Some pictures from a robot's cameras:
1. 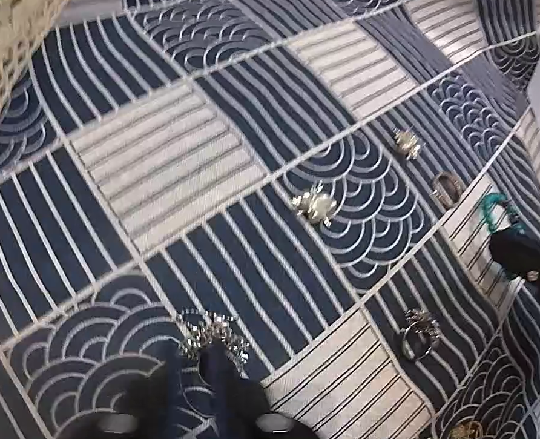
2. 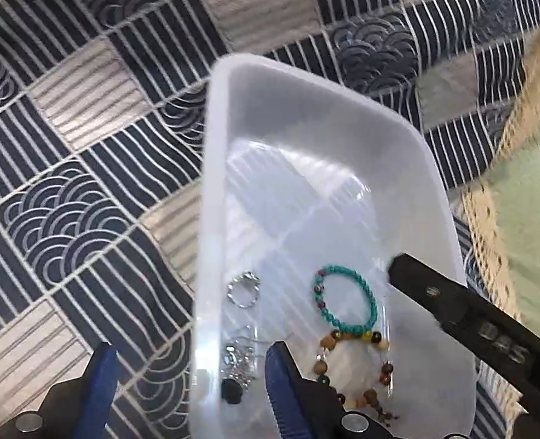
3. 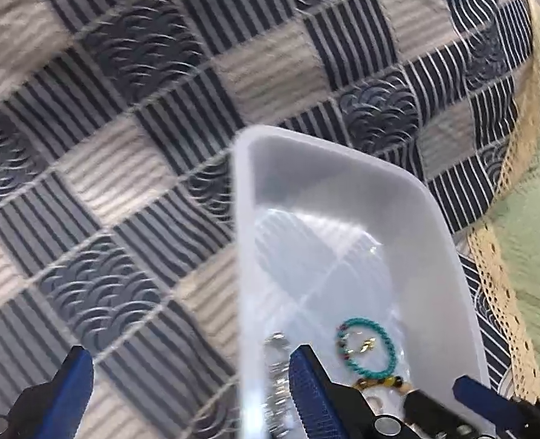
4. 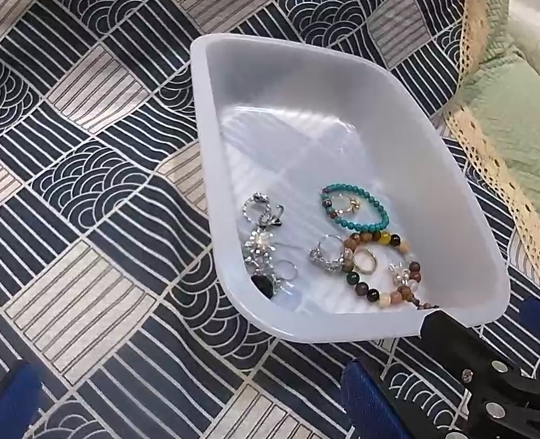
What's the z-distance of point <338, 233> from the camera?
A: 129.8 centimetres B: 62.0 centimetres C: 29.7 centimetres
C
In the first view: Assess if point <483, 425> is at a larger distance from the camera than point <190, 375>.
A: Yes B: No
A
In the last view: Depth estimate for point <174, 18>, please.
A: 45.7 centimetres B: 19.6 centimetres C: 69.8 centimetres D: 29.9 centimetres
D
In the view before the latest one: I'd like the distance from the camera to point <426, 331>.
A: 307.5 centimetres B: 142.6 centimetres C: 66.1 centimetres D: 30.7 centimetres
D
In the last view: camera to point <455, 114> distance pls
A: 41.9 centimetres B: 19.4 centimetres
A
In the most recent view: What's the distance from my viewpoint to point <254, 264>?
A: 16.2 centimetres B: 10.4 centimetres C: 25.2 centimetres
C
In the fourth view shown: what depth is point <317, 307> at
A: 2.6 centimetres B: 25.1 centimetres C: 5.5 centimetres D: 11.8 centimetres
B
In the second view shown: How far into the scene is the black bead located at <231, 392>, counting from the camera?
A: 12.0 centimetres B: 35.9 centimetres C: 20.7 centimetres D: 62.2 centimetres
C
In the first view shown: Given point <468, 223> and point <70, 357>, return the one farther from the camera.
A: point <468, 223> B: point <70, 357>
A
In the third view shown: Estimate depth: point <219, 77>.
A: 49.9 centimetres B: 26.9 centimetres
B
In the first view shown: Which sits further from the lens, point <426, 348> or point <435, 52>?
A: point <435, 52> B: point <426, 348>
A
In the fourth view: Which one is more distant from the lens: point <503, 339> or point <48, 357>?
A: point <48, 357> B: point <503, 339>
B
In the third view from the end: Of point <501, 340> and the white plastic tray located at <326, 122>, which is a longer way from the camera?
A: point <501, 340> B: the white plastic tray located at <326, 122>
B
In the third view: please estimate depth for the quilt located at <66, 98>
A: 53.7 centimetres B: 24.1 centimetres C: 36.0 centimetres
B
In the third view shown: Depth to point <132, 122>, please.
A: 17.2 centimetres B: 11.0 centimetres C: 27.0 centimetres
C
